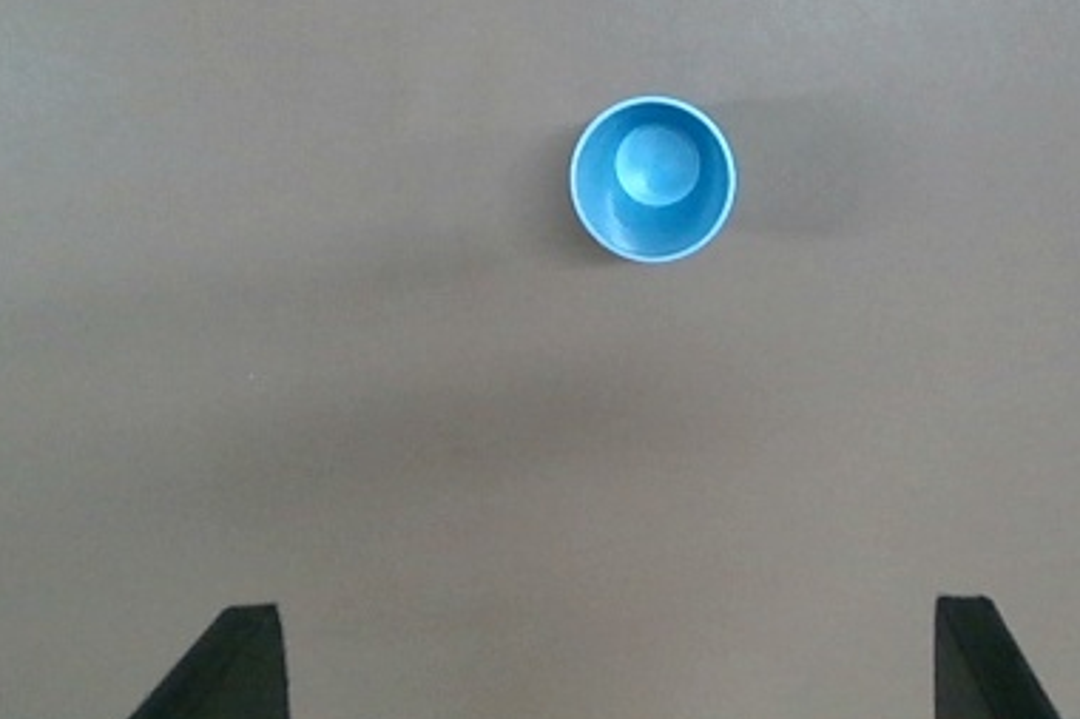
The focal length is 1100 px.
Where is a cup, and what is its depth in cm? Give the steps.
Location: (649, 180)
Opposite edges: (653, 98), (653, 262)
Size in the image = 262 − 98 = 164 px
True size ≈ 8.7 cm
Distance from the camera = focal length × true size ÷ size in the image = 1100 × 8.7 ÷ 164 = 58.4 cm
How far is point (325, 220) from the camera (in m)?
0.63
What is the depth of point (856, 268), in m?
0.63
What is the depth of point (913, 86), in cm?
61.9
